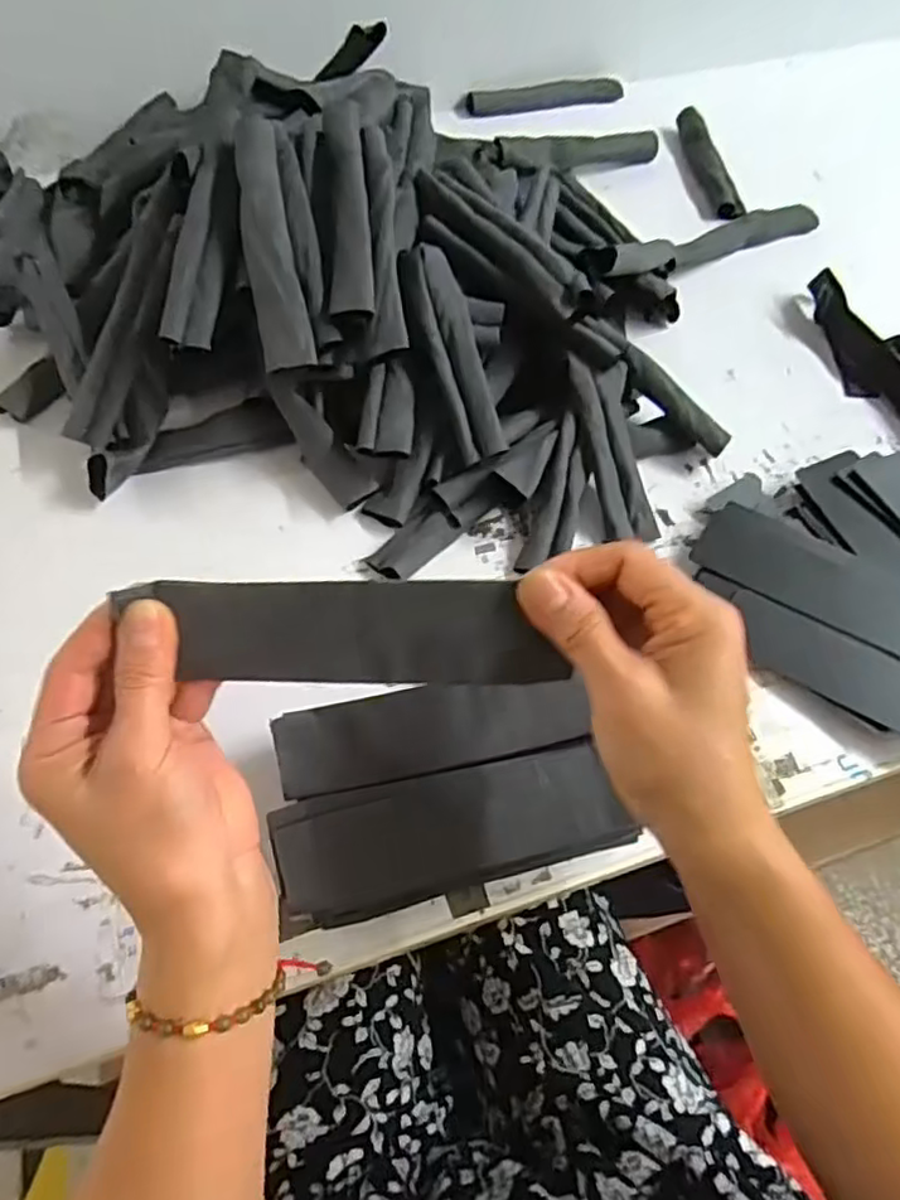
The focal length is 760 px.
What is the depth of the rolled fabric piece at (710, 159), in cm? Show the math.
Edges: (681, 110), (733, 220)
True size ≈ 13.0 cm
Size in pixels = √((733 - 681)² + (220 - 110)²) = 122 px
Distance = focal length × true size / size in pixels = 760 × 13.0 / 122 = 81.0 cm
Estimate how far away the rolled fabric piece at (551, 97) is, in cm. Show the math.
Edges: (458, 107), (622, 87)
True size ≈ 19.7 cm
Size in pixels = √((622 - 458)² + (107 - 87)²) = 165 px
Distance = focal length × true size / size in pixels = 760 × 19.7 / 165 = 90.7 cm
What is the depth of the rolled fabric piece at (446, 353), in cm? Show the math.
Edges: (424, 245), (482, 461)
True size ≈ 16.1 cm
Size in pixels = √((482 - 424)² + (461 - 245)²) = 224 px
Distance = focal length × true size / size in pixels = 760 × 16.1 / 224 = 54.6 cm
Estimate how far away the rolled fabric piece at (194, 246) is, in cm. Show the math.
Edges: (217, 145), (177, 346)
True size ≈ 14.6 cm
Size in pixels = √((217 - 177)² + (346 - 145)²) = 205 px
Distance = focal length × true size / size in pixels = 760 × 14.6 / 205 = 54.1 cm
